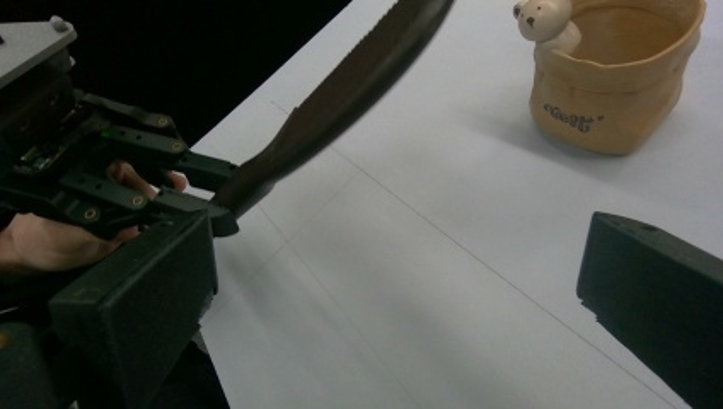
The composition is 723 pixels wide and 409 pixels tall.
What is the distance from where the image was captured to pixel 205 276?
0.083m

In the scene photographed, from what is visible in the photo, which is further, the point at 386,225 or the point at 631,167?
the point at 386,225

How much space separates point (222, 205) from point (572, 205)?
0.213 metres

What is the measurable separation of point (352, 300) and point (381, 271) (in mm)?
30

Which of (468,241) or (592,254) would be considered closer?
(592,254)

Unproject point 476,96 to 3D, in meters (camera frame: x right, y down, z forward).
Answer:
(0.101, -0.094, 0.324)

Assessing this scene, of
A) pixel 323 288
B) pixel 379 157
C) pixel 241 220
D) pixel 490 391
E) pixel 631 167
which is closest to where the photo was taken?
pixel 490 391

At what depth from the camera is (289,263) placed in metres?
0.318

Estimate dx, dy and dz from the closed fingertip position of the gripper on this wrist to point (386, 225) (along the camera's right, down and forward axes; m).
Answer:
(0.011, 0.011, 0.182)

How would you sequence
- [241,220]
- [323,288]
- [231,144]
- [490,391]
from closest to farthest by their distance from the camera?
[490,391], [323,288], [241,220], [231,144]

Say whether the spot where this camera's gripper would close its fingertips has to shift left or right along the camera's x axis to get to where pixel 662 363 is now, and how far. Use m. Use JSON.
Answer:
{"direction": "right", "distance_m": 0.050}

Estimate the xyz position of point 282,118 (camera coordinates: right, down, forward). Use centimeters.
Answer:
(-9.2, -10.0, 43.5)

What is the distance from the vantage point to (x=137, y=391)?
61mm

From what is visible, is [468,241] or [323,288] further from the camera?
[323,288]

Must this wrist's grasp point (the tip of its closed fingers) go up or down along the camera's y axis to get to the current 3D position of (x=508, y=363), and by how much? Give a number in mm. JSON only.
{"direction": "down", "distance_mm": 84}

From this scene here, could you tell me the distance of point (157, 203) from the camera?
0.602ft

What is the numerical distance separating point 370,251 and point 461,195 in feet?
0.266

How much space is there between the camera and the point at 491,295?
23.2 cm

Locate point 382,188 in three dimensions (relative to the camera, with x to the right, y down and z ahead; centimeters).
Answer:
(1.9, -1.3, 31.7)

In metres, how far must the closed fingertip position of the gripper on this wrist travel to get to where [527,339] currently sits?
0.149

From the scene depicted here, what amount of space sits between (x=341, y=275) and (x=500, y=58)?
23.9cm

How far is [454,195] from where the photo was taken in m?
0.281

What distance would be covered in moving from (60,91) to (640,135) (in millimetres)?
332

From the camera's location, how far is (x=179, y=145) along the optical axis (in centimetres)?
20.6

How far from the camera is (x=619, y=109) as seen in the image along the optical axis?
0.208m

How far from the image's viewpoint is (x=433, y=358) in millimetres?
227

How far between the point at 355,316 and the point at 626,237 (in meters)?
0.210
